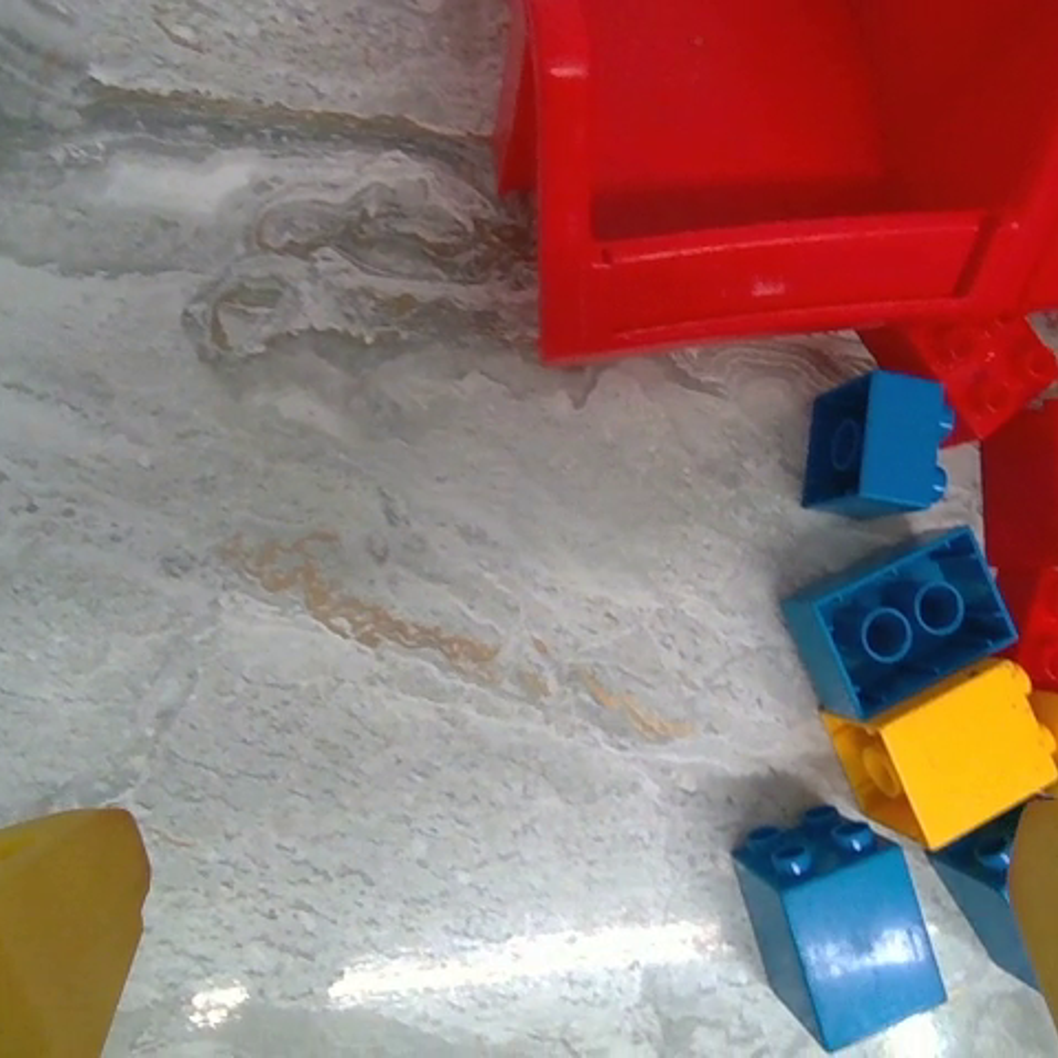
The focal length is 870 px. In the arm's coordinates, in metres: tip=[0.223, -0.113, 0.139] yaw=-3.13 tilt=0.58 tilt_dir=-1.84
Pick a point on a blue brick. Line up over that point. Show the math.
Blue brick: at (882, 424)
Spot straight below the gripper: (483, 727)
Offset right in the picture ≈ 0.092 m
Offset up in the picture ≈ 0.072 m
Picture right, in the arm's axes = (cos(yaw), sin(yaw)) = (cos(-3.13), sin(-3.13)) = (-1.000, -0.012)
Picture up, in the arm's axes = (-sin(yaw), cos(yaw)) = (0.012, -1.000)
Move = offset right × picture right + offset up × picture up = 0.092 × (-1.000, -0.012) + 0.072 × (0.012, -1.000) = (-0.091, -0.073) m
New position = tip + move = (0.223, -0.113) + (-0.091, -0.073) = (0.132, -0.186) m
Distance to move = √((-0.091)² + (-0.073)²) = 0.117 m
Lined up before moving (within 0.02 m)? 0.117 ≥ 0.02, so no
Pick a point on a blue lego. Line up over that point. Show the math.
Blue lego: at (827, 887)
Spot straight below the gripper: (483, 727)
Offset right in the picture ≈ 0.076 m
Offset up in the picture ≈ -0.035 m
Picture right, in the arm's axes = (cos(yaw), sin(yaw)) = (cos(-3.13), sin(-3.13)) = (-1.000, -0.012)
Picture up, in the arm's axes = (-sin(yaw), cos(yaw)) = (0.012, -1.000)
Move = offset right × picture right + offset up × picture up = 0.076 × (-1.000, -0.012) + (-0.035) × (0.012, -1.000) = (-0.076, 0.034) m
New position = tip + move = (0.223, -0.113) + (-0.076, 0.034) = (0.147, -0.079) m
Distance to move = √((-0.076)² + 0.034²) = 0.083 m
Lined up before moving (within 0.02 m)? 0.083 ≥ 0.02, so no
